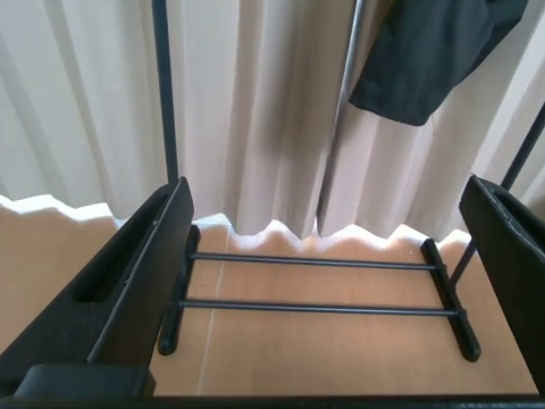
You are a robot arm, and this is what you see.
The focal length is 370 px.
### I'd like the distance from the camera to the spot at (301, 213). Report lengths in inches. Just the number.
43.7

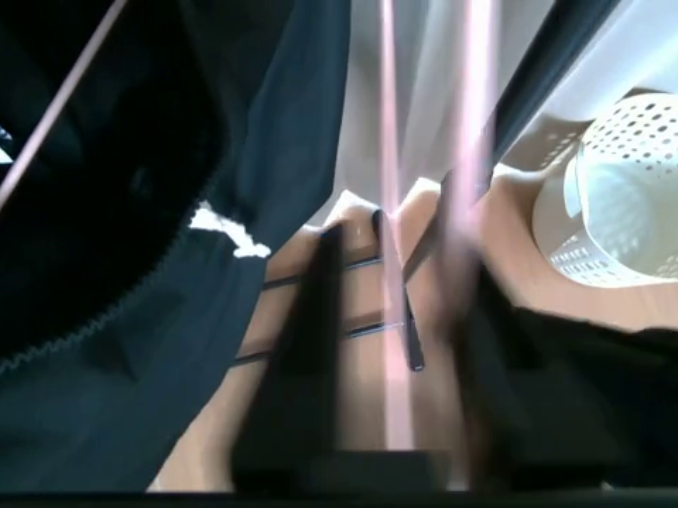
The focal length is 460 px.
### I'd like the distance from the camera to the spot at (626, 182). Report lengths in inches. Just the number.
45.8

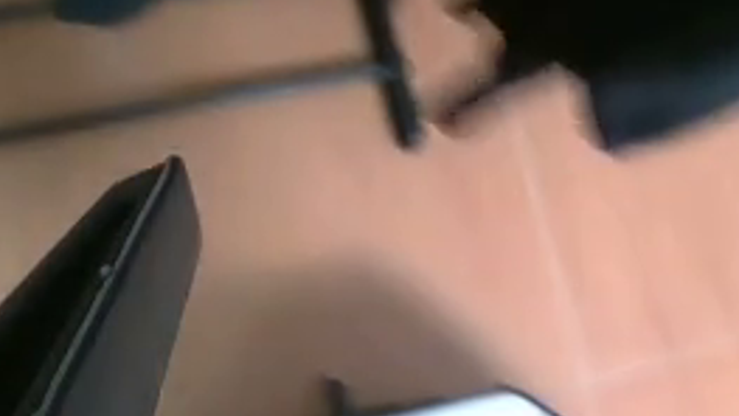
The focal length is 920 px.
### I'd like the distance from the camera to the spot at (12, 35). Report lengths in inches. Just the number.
50.0

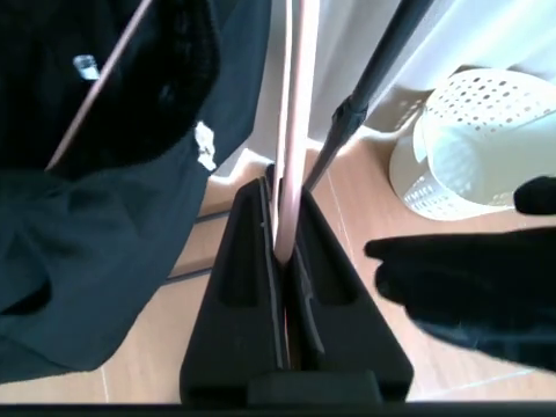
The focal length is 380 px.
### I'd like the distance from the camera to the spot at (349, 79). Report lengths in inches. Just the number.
35.6

